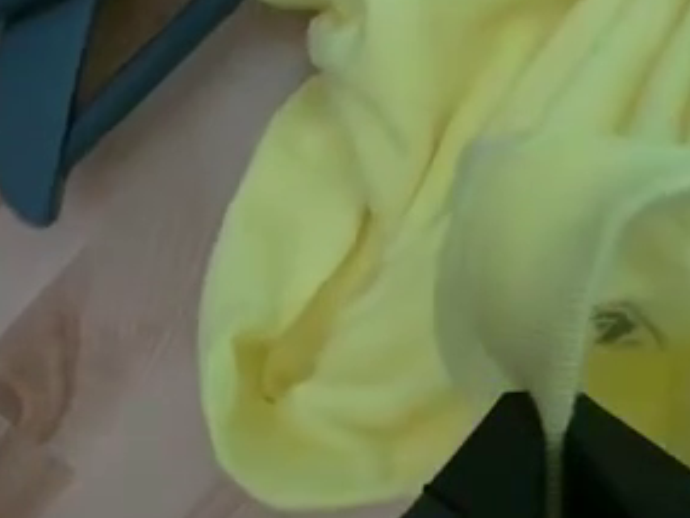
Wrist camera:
Query: Point column 383, row 148 to point column 90, row 407, how far?
A: 128 millimetres B: 32 millimetres C: 64 millimetres D: 16 millimetres
Result: A
Query: Find the depth of point column 286, row 415.
A: 309 millimetres B: 203 millimetres C: 469 millimetres
Result: B
Query: Need depth of point column 20, row 364 from the camera.
A: 253 millimetres B: 155 millimetres C: 96 millimetres
Result: A
Query: Given point column 383, row 327 and point column 243, row 52, return the one farther from the camera.
A: point column 243, row 52 B: point column 383, row 327
Result: A
Query: Point column 20, row 364 from point column 243, row 52, distance?
A: 225 millimetres B: 437 millimetres C: 116 millimetres
Result: C
Query: Estimate the distance between the camera and point column 141, row 168.
A: 70 millimetres B: 476 millimetres C: 252 millimetres D: 133 millimetres
Result: C
Query: From this vantage point, how far off is point column 383, row 148?
A: 192 millimetres B: 113 millimetres C: 326 millimetres
Result: A
